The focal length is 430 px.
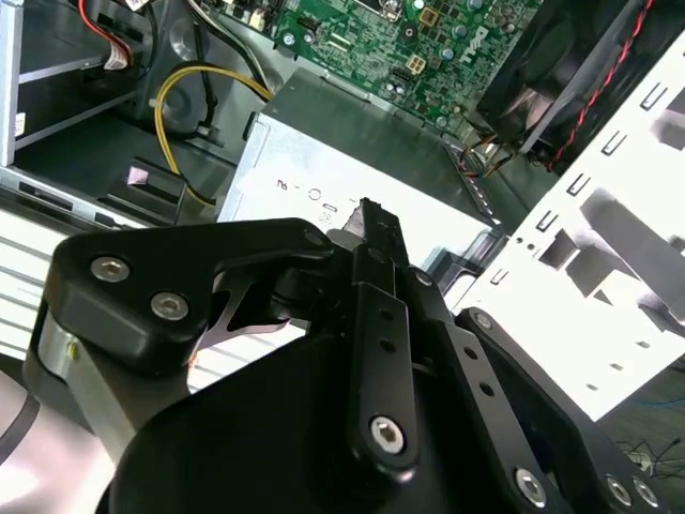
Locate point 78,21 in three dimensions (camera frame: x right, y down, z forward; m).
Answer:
(-0.184, -0.162, 0.293)

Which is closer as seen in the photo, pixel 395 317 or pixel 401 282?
pixel 395 317

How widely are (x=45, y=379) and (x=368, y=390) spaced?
6.3 cm

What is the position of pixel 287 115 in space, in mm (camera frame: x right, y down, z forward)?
(-27, -70, 214)

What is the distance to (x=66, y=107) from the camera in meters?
0.252

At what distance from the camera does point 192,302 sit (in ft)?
0.254

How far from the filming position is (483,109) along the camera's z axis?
0.270m

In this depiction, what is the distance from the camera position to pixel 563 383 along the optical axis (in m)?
0.508

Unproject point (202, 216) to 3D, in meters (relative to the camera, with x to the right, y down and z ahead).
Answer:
(-0.091, -0.024, 0.278)

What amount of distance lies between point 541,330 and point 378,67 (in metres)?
0.330

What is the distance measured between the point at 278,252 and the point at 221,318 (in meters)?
0.021

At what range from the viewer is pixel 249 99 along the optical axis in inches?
13.53

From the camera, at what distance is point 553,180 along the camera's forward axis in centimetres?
23.2

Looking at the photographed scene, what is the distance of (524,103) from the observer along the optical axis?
0.238 meters

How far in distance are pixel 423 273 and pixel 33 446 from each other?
44.0cm

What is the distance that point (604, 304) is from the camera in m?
0.442

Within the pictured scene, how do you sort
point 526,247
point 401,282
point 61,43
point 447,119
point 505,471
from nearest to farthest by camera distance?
point 505,471 < point 401,282 < point 526,247 < point 61,43 < point 447,119

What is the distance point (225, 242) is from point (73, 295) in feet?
0.112

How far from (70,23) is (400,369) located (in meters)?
0.333

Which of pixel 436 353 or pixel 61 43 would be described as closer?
pixel 436 353

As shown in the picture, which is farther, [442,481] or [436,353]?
[436,353]

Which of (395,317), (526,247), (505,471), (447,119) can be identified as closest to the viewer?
(505,471)

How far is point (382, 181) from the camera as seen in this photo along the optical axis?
0.214 meters
